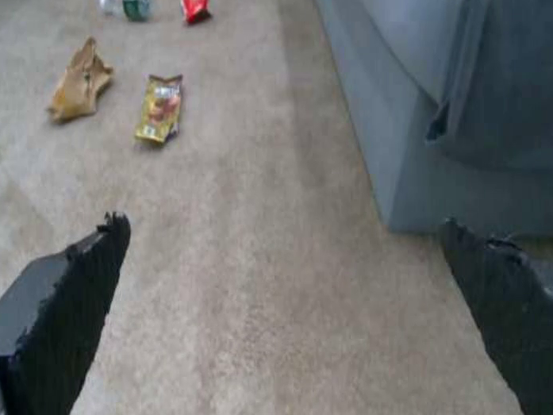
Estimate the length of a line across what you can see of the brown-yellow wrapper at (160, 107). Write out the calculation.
Actual size ≈ 7.9 cm
Edge pixels: (143, 103), (179, 112)
Size in pixels = √((179 − 143)² + (112 − 103)²) = 37 px
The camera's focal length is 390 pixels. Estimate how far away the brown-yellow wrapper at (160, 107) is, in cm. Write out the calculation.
Distance from the camera = focal length × actual size / size in pixels = 390 × 7.9 / 37 = 83.3 cm
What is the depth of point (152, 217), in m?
0.59
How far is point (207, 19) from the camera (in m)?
1.14
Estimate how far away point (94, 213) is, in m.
0.60
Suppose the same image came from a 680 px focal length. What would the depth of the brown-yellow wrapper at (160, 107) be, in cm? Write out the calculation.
Distance from the camera = focal length × actual size / size in pixels = 680 × 7.9 / 37 = 145.2 cm
